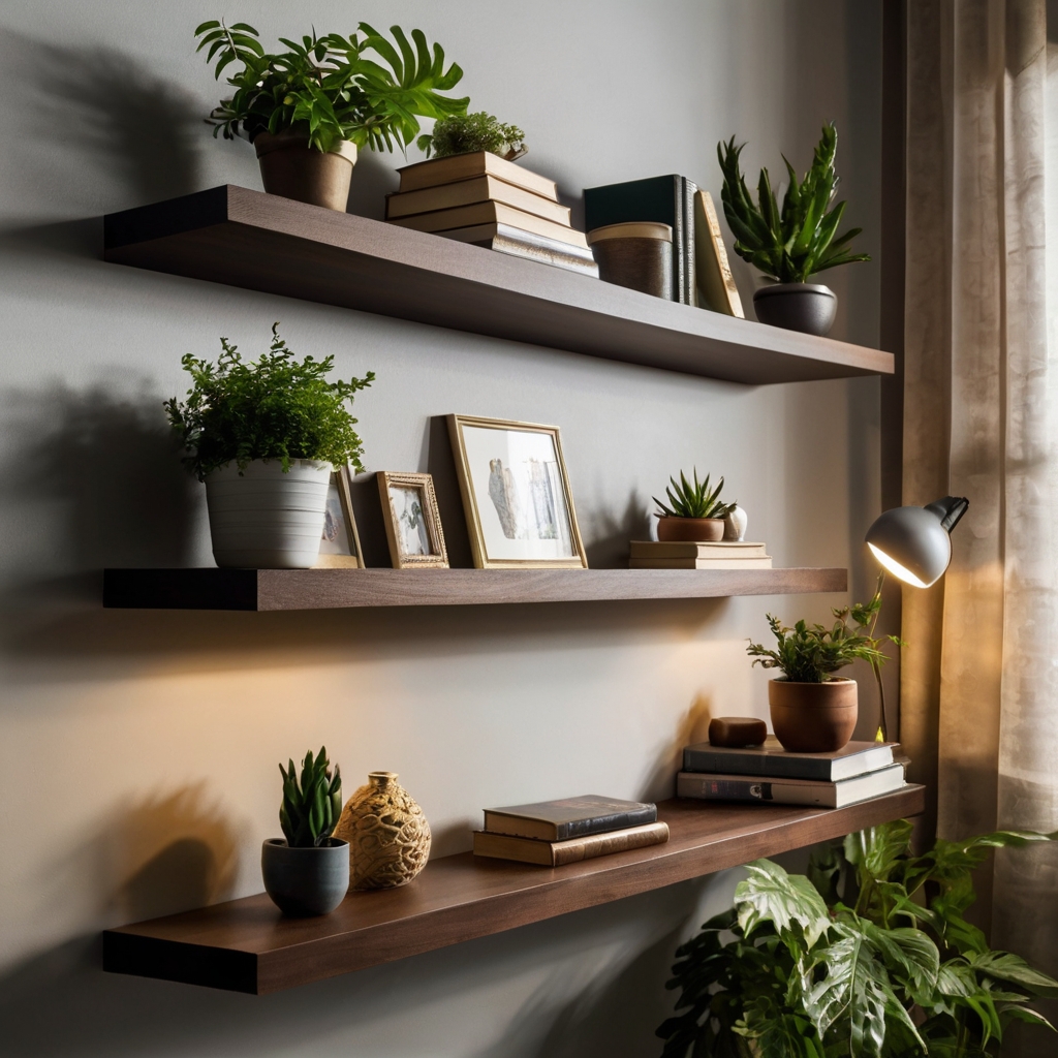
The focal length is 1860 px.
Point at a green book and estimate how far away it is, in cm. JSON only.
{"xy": [654, 209], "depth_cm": 263.6}
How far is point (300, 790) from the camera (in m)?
2.127
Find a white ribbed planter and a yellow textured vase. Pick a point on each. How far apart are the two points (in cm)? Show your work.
White ribbed planter: pixel (268, 514), depth ≈ 204.6 cm
Yellow textured vase: pixel (383, 834), depth ≈ 220.3 cm
Difference in the image plane ≈ 39.6 cm
Depth difference = 220.3 - 204.6 = 15.7 cm
Total distance = √(difference in the image plane² + depth difference²) = √(39.6² + 15.7²) = 42.6 cm
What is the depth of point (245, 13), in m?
2.221
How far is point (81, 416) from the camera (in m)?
2.062
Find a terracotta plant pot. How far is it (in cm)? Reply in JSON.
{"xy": [305, 169], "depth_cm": 210.3}
